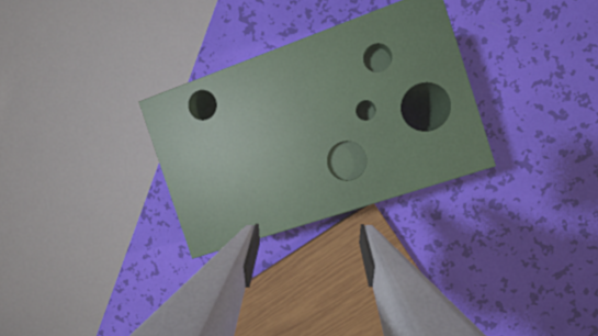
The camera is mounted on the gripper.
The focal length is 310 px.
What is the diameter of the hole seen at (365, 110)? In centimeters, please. 1.0 cm
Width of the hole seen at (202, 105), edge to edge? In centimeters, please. 1.6 cm
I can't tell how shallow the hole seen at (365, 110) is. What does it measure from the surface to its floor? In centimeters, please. 1.2 cm
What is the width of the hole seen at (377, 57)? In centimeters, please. 1.4 cm
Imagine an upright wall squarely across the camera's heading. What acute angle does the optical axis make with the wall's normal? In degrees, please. 79 degrees
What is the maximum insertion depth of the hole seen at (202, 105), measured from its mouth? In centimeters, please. 1.9 cm
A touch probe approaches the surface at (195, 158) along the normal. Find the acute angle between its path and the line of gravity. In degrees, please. 0 degrees
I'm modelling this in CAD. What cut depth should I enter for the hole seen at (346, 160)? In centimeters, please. 0.4 cm
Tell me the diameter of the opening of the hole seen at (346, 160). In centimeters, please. 2.0 cm
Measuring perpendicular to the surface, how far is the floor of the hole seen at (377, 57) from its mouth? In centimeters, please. 0.8 cm
